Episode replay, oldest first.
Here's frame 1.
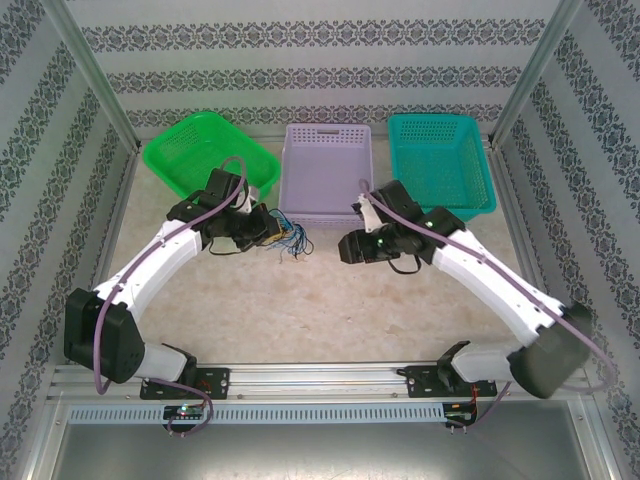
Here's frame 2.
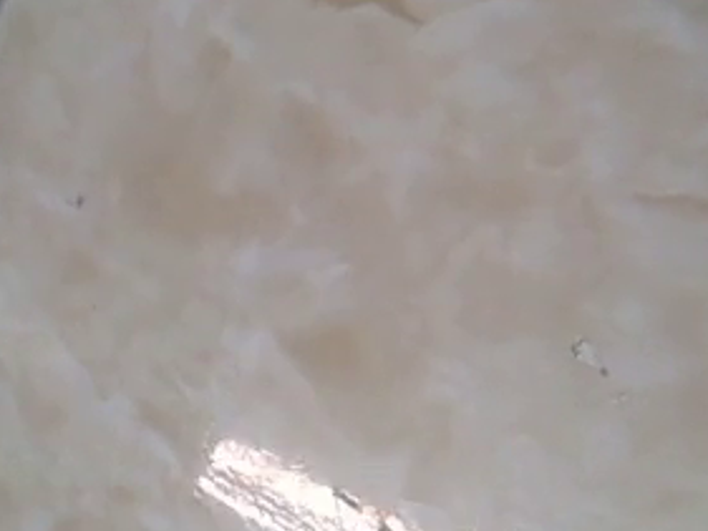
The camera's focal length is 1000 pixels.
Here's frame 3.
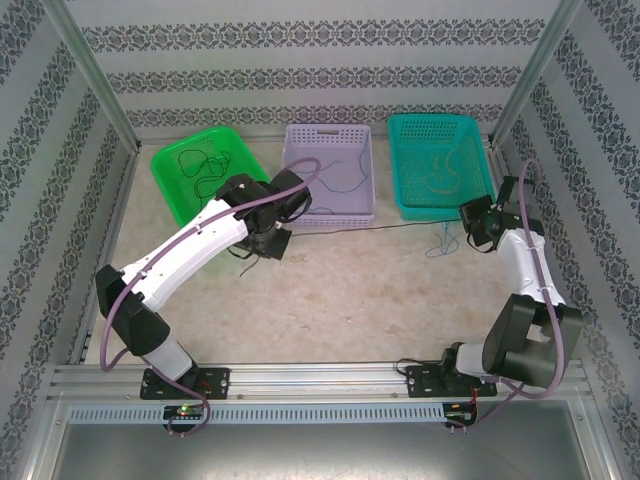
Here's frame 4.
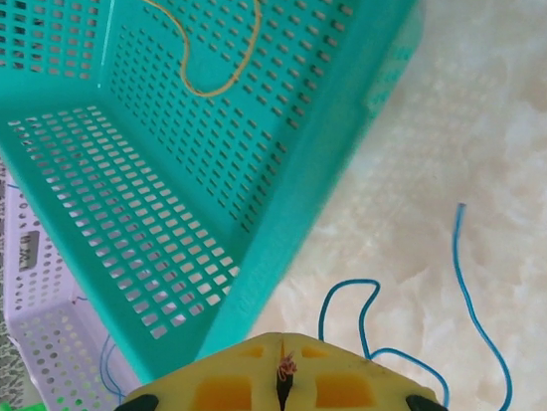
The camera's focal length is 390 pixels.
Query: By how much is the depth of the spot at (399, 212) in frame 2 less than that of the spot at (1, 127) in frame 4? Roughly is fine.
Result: 5 cm
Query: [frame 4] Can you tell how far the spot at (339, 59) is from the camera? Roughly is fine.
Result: 11 cm
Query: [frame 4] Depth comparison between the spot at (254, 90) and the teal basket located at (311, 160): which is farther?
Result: the spot at (254, 90)
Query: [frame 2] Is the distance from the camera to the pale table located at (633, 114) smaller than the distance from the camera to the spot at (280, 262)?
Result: yes
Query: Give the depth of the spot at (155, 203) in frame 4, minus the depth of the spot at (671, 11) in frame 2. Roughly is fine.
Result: 6 cm
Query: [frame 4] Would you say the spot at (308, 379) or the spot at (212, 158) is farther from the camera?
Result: the spot at (212, 158)
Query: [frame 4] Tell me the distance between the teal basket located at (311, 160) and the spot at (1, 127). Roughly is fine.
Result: 33 cm
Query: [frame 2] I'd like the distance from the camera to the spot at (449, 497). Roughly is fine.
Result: 28 cm
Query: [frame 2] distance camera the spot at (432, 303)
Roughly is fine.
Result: 29 cm
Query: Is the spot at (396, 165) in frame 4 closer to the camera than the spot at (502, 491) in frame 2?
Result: yes
